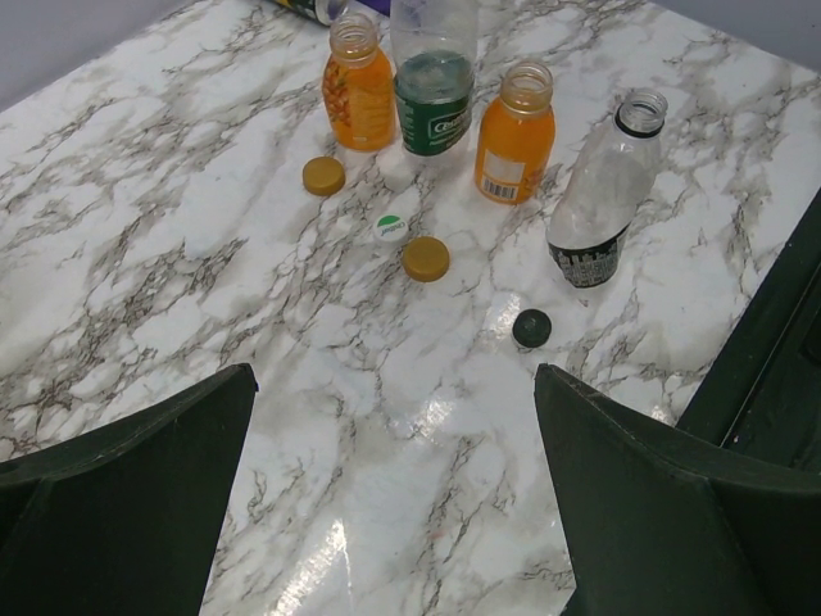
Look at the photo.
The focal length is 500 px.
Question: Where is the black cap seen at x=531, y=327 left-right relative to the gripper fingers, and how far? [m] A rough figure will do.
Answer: 0.10 metres right

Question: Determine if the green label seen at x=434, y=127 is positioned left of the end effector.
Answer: No

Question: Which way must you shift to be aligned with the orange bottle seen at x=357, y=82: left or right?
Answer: Left

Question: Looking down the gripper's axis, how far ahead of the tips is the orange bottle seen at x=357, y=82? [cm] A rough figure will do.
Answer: ~35 centimetres

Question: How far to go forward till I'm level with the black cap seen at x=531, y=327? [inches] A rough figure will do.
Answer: ~6 inches

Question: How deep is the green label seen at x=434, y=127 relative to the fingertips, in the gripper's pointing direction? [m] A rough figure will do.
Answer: ~0.30 metres

